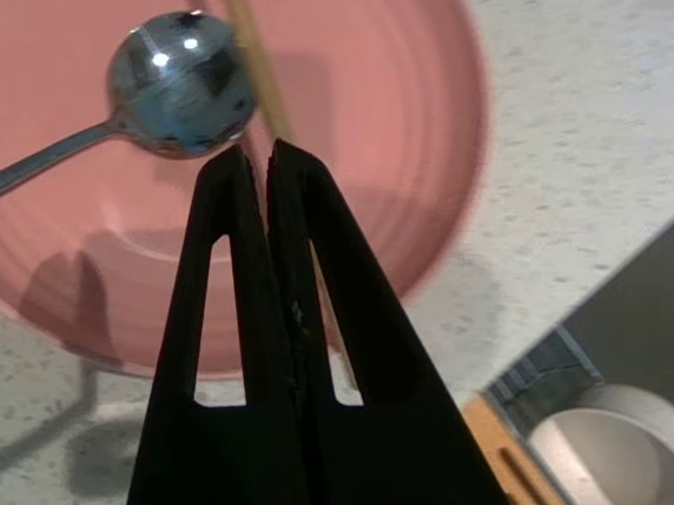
How far from the surface at (233,6) is the plate at (59,31)? In centimetres, please. A rough figure will do. -> Roughly 6 cm.
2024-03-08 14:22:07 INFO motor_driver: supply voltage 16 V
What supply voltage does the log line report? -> The log line reports a supply voltage of 16 V.
Taking depth into account, what's the distance between the surface at (656,128) and the surface at (615,64)? In centimetres, please. A rough figure will do. -> Roughly 3 cm.
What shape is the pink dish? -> The pink dish is round.
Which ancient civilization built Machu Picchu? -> The Inca
What's the depth to the surface at (619,104)? In centimetres, please. A rough figure will do. -> Roughly 31 cm.
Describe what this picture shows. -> A black gripper reaches over a pink plate holding a shiny metal spoon and a thin wooden stick, on a pale speckled counter with a white container off to the side.
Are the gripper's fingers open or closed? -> The gripper looks closed, with its finger tips together or nearly so.
How do the surface at (530,60) and the surface at (169,131) compare, which is closer to the camera? -> The surface at (169,131).
